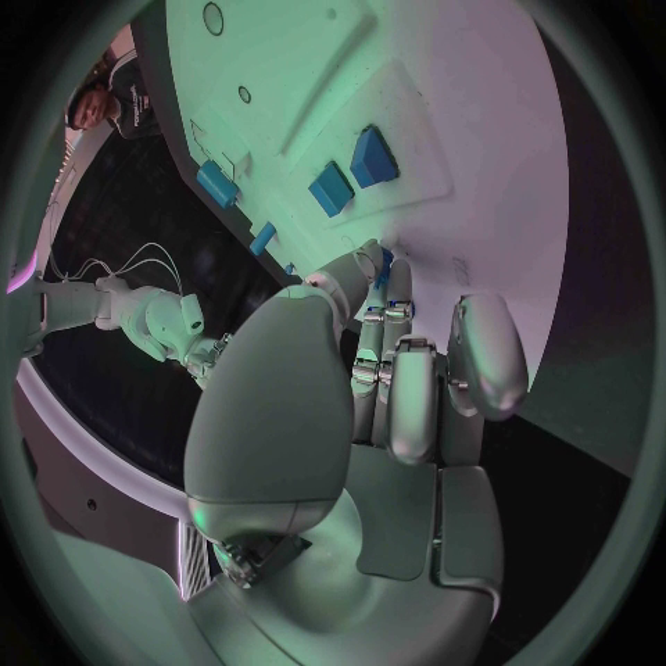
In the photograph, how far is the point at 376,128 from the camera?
0.203 feet

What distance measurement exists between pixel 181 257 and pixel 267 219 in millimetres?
1135

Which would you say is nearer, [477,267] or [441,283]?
[477,267]

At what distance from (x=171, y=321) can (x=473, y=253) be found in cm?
41.9

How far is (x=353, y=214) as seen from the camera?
11.7 centimetres

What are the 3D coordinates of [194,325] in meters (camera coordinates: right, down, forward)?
(-0.259, -0.011, 0.293)

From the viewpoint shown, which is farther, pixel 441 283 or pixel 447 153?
pixel 441 283

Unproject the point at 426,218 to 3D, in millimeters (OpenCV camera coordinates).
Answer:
(50, -50, 88)

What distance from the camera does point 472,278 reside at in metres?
0.094

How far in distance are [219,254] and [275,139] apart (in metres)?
1.166

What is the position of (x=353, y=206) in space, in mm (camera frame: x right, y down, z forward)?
(12, -66, 111)

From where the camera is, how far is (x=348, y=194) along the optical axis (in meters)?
0.099

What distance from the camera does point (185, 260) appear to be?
3.106ft

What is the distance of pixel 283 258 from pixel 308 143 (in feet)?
0.690

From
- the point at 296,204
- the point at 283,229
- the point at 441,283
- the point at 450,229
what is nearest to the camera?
the point at 450,229

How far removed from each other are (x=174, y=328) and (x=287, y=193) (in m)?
0.294

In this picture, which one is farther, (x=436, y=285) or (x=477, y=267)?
(x=436, y=285)

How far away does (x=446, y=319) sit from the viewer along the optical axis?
0.145m

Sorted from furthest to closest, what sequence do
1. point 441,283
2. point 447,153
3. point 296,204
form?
point 296,204
point 441,283
point 447,153

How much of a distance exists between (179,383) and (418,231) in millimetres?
1452

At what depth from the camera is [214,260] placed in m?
1.022

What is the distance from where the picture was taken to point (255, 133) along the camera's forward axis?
108 millimetres

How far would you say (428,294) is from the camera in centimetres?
13.9
